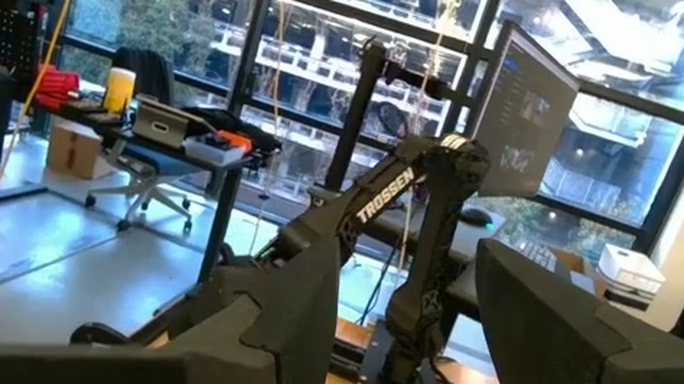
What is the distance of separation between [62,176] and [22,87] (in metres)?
1.433

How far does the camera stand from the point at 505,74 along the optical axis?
0.917 metres

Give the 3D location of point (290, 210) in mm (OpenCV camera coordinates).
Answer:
(-393, 138, 3682)

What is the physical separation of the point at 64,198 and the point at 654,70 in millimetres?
4099

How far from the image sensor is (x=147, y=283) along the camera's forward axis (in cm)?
244.0

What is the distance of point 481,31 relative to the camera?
3.307m

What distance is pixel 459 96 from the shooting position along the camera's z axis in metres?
1.243

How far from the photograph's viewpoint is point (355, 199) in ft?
1.855

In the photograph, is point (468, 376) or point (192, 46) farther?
point (192, 46)

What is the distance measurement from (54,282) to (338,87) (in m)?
2.203

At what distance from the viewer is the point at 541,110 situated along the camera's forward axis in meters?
1.143

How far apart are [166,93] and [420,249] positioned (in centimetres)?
276.3

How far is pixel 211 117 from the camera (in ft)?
7.592

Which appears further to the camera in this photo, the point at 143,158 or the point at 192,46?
the point at 192,46

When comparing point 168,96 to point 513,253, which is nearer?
point 513,253

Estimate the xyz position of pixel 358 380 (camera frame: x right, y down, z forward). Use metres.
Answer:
(0.027, 0.295, 0.740)

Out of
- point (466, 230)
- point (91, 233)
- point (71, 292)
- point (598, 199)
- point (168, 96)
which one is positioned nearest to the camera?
point (466, 230)

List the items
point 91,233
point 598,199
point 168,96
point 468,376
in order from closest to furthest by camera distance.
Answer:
point 468,376
point 91,233
point 168,96
point 598,199

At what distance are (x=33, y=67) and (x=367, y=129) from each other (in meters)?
2.075

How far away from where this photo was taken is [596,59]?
319.5 cm

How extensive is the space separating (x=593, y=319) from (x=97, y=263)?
2.760m

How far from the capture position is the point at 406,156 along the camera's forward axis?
0.594m

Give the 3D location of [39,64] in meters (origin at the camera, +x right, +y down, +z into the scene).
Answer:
(-1.324, -0.562, 2.085)
